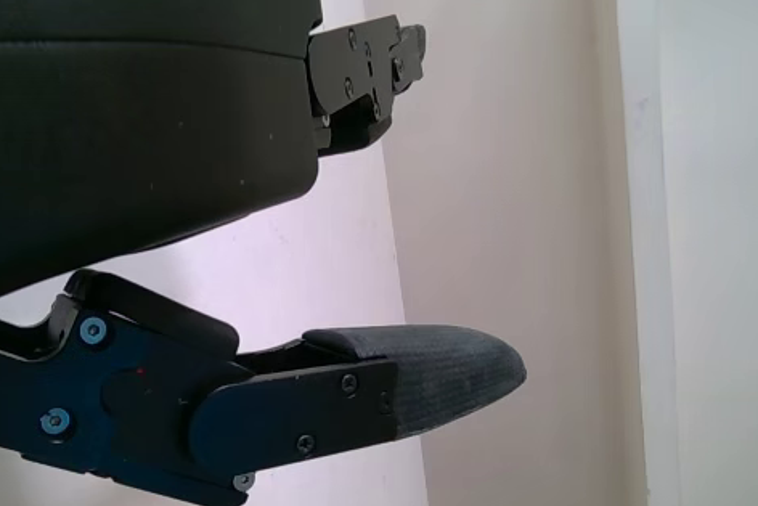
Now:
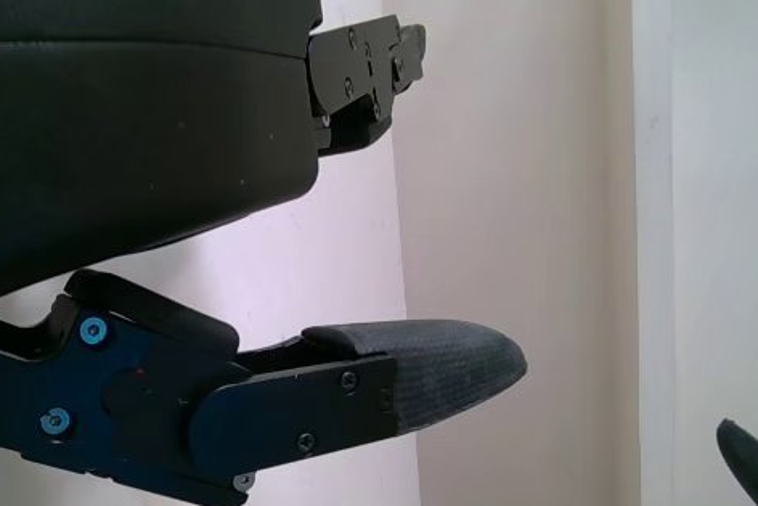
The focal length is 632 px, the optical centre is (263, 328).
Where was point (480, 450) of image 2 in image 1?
[484, 446]
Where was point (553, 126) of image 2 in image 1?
[544, 122]
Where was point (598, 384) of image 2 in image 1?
[598, 378]
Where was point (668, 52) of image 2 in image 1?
[656, 45]
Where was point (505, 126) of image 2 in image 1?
[496, 124]
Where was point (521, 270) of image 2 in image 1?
[517, 267]
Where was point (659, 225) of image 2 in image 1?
[653, 219]
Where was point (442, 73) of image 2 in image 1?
[431, 73]
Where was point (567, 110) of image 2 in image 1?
[558, 106]
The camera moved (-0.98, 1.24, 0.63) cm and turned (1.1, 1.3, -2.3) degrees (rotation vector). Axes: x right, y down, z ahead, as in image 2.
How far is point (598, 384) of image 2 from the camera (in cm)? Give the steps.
Match in image 1: (598, 378)
Lens distortion: small
Without the rotation = (598, 378) rotated by (-1.1, -1.3, 2.3) degrees = (578, 403)
Disparity in x = 578 - 598 = -20 px
Pixels from centre = 578 - 263 = 315 px
Depth = (focal length * move right - pixels from centre * move ahead) / disparity = (632 * (-0.98) - 315 * 0.63) / (-20) = (-619.36 - 198.45) / (-20) = -817.81 / (-20) = 40.9 cm
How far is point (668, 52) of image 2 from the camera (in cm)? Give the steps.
Match in image 1: (656, 45)
Lens distortion: small
Without the rotation = (656, 45) rotated by (-1.1, -1.3, 2.3) degrees = (644, 79)
Disparity in y = 79 - 52 = 27 px
Pixels from centre = 79 - 328 = -249 px
Depth = (focal length * move down - pixels from centre * move ahead) / disparity = (632 * 1.24 - (-249) * 0.63) / 27 = (783.68 - (-156.87)) / 27 = 940.55 / 27 = 34.8 cm
